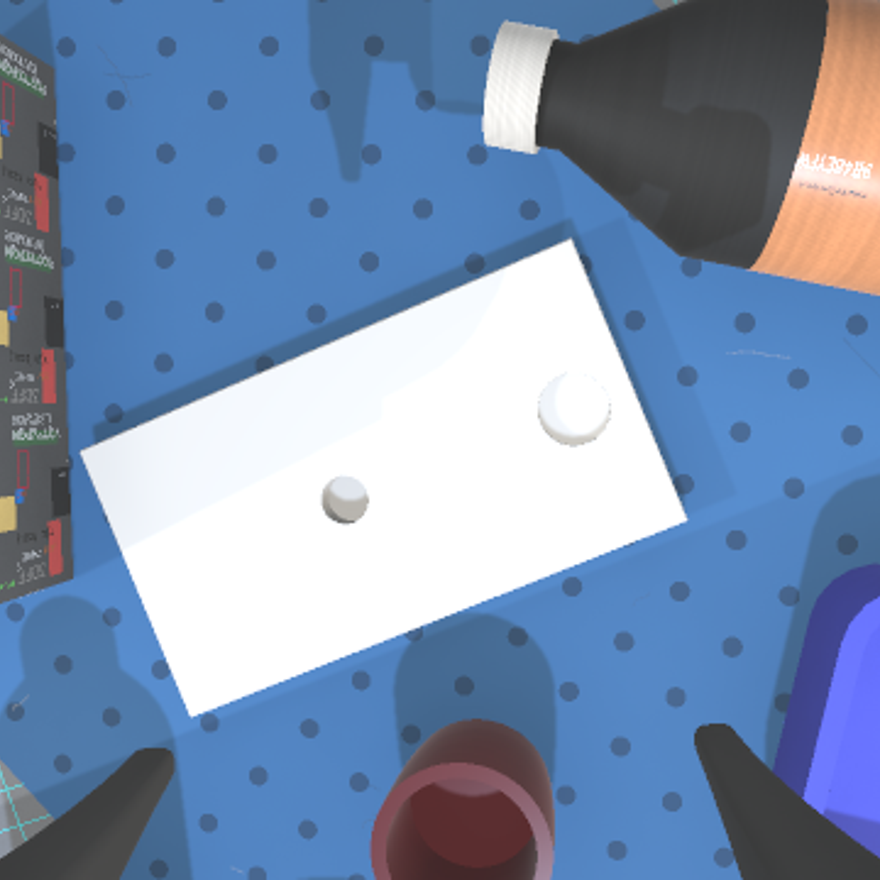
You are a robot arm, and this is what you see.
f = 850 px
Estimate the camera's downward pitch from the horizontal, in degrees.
80
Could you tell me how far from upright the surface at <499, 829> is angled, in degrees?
90
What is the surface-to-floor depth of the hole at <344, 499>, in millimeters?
7
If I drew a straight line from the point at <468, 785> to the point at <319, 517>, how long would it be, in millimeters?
92
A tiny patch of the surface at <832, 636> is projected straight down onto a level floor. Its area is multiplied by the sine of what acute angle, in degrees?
1
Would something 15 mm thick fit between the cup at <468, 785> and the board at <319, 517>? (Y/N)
Y
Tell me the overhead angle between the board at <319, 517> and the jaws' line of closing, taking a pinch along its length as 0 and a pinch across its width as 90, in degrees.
21
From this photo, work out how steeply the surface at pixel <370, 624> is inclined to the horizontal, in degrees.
0
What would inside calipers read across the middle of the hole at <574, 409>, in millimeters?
21
